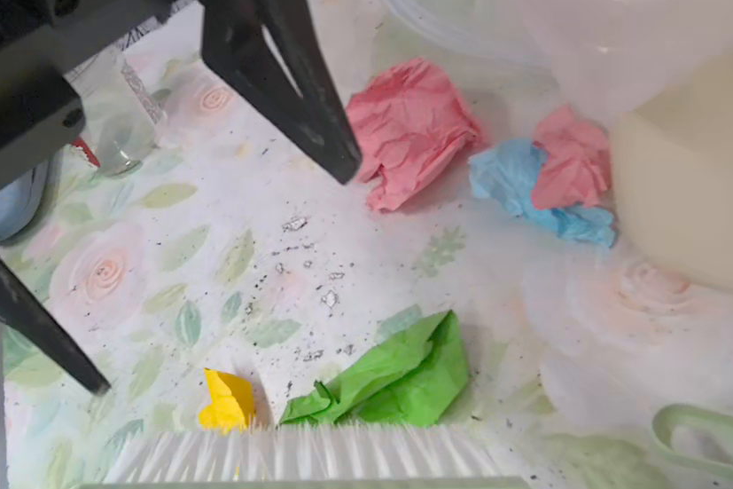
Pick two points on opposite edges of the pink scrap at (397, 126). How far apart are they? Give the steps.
True size ≈ 7.5 cm
Opposite edges: (368, 84), (434, 179)
Size in pixels = √((434 - 368)² + (179 - 84)²) = 116 px
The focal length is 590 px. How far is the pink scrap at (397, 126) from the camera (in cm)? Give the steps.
Depth = focal length · true size / size in pixels = 590 · 7.5 / 116 = 38.1 cm
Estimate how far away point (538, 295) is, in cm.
30.6
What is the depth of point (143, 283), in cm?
43.5
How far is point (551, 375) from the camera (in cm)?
28.3
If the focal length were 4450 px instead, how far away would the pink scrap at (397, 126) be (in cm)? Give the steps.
Depth = focal length · true size / size in pixels = 4450 · 7.5 / 116 = 287.7 cm
